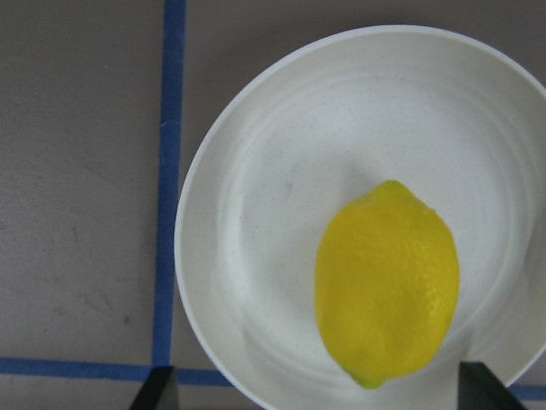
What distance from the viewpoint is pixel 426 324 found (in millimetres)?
178

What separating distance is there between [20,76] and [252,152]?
0.113 m

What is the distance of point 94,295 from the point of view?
0.240m

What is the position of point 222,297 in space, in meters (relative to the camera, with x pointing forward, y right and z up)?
(0.231, -0.025, -0.046)

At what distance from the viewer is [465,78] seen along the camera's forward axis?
0.211 m

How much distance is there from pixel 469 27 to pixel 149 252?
0.627 feet

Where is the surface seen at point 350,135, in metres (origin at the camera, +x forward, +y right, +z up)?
(0.222, 0.038, 0.034)

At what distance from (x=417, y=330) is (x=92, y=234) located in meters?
0.160

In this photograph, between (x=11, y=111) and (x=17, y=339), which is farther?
(x=17, y=339)

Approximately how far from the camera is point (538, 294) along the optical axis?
0.231 m

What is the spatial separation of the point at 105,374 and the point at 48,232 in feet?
0.272

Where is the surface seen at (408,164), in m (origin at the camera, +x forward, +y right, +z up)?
(0.226, 0.067, 0.020)

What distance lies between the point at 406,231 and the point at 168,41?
13.7 centimetres

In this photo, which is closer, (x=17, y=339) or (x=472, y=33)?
(x=472, y=33)

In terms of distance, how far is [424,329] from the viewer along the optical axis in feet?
0.584

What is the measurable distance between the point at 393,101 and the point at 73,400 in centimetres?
23.1

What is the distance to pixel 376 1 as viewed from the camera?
0.212m

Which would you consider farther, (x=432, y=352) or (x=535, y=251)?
(x=535, y=251)

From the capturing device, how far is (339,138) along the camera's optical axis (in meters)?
0.222

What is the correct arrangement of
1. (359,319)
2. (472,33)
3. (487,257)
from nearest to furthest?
(359,319), (472,33), (487,257)

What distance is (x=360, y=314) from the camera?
0.183m

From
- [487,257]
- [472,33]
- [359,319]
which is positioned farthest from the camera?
[487,257]

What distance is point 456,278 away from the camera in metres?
0.181
